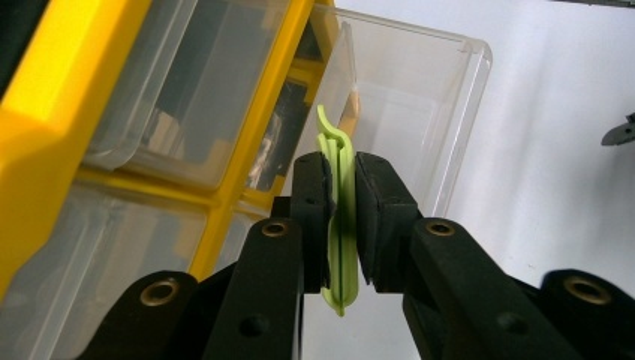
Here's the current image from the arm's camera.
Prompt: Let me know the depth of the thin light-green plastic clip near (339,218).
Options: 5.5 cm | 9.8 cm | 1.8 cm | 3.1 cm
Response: 9.8 cm

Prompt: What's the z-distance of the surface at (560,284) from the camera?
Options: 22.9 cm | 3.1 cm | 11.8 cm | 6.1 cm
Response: 6.1 cm

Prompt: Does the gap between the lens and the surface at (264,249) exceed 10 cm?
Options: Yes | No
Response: No

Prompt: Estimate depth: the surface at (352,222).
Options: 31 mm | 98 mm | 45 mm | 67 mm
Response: 98 mm

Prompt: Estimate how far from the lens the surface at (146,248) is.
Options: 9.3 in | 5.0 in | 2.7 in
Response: 5.0 in

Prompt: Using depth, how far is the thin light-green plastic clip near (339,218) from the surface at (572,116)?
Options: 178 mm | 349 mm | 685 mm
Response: 349 mm

